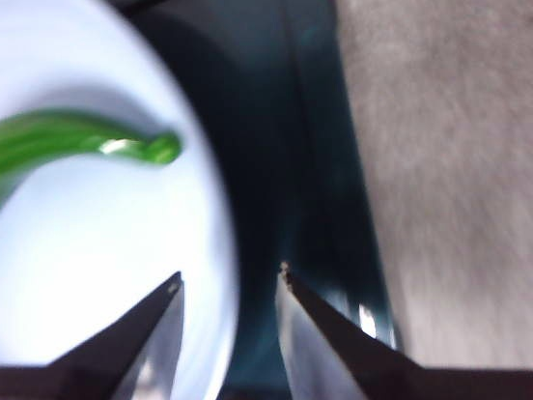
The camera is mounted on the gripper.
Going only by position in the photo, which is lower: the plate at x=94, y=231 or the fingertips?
The fingertips.
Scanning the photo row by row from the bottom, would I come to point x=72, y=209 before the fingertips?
No.
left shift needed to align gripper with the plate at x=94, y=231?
Yes
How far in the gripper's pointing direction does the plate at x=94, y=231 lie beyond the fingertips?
Approx. 59 mm.
